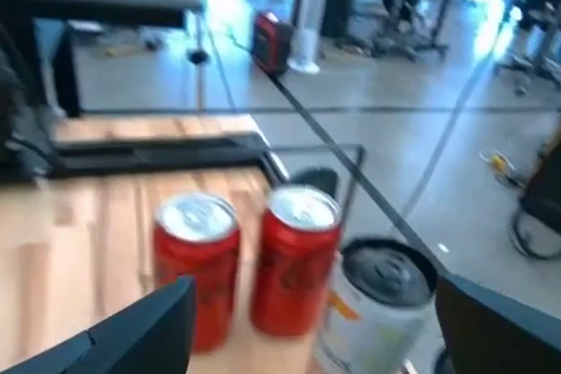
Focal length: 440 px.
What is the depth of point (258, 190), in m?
0.645
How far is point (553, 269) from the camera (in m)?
1.953
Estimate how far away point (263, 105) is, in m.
2.956
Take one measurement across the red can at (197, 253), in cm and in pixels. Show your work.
Actual span ≈ 12.7 cm
Edges: (197, 193), (197, 351)
Span in the image = 351 − 193 = 158 px
